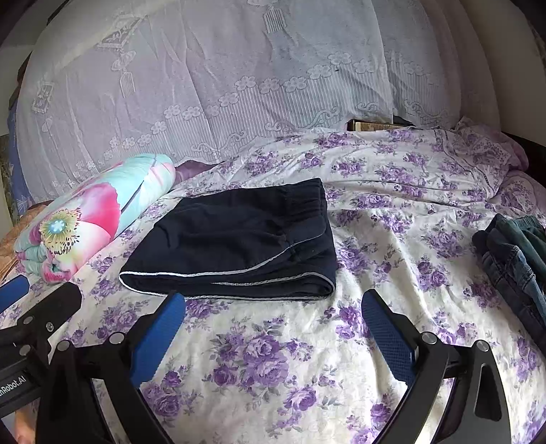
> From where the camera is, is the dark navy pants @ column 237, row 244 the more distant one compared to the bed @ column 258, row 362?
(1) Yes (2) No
(1) Yes
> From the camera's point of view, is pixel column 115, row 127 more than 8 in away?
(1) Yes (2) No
(1) Yes
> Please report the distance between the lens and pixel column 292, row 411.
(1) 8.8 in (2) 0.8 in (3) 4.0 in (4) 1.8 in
(3) 4.0 in
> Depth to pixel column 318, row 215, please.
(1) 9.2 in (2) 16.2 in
(1) 9.2 in
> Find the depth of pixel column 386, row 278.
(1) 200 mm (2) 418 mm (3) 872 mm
(1) 200 mm
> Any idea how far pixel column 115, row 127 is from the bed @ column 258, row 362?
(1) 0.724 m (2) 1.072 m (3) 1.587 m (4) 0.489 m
(1) 0.724 m
